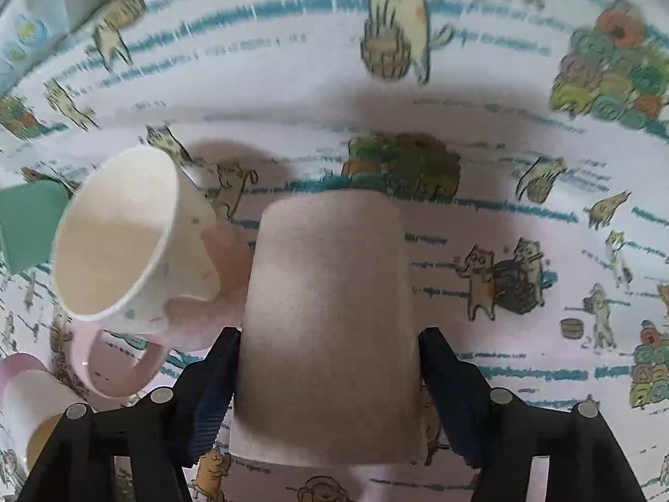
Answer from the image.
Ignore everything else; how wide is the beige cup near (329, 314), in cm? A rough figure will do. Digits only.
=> 6
